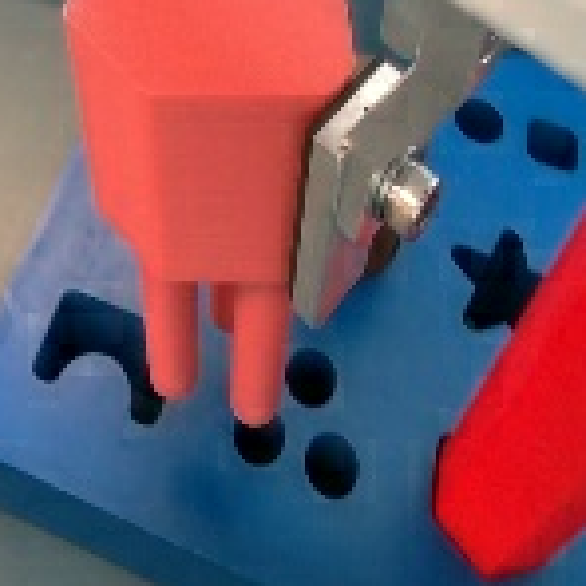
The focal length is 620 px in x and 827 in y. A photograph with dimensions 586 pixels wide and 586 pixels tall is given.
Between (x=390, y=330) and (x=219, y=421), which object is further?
(x=390, y=330)

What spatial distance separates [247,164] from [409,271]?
14.7 cm

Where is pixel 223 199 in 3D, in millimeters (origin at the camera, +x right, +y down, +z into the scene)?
(-15, -15, 129)

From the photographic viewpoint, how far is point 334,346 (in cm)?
23.8

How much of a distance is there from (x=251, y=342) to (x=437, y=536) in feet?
0.295

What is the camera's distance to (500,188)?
285 millimetres

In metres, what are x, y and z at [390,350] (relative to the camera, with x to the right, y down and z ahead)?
(0.036, 0.016, 0.241)

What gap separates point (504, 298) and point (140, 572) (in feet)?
0.579

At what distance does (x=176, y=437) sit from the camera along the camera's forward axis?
0.213 m

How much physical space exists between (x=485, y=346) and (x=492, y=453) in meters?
0.071

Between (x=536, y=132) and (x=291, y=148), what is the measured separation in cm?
22.6

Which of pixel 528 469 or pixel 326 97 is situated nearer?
pixel 326 97

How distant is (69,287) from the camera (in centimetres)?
23.3

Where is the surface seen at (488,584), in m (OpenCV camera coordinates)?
(0.063, 0.071, 0.207)

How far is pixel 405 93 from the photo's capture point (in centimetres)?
11.2

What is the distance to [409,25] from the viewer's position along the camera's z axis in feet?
0.360

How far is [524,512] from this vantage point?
0.179m

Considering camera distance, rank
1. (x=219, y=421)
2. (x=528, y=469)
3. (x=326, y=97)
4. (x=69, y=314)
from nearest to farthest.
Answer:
(x=326, y=97) < (x=528, y=469) < (x=219, y=421) < (x=69, y=314)

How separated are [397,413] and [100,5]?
0.500ft

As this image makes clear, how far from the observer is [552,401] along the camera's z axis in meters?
0.156

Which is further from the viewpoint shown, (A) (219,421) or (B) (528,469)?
(A) (219,421)

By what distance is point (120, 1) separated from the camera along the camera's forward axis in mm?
124

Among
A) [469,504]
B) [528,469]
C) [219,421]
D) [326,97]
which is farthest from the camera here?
[219,421]
